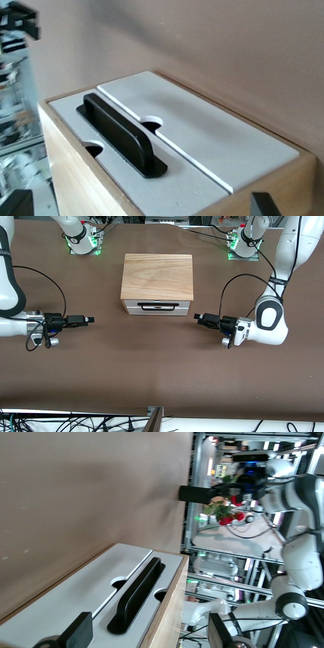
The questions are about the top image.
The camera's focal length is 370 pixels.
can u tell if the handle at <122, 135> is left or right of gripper Left
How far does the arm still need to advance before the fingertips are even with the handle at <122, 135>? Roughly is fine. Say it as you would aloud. Ten inches
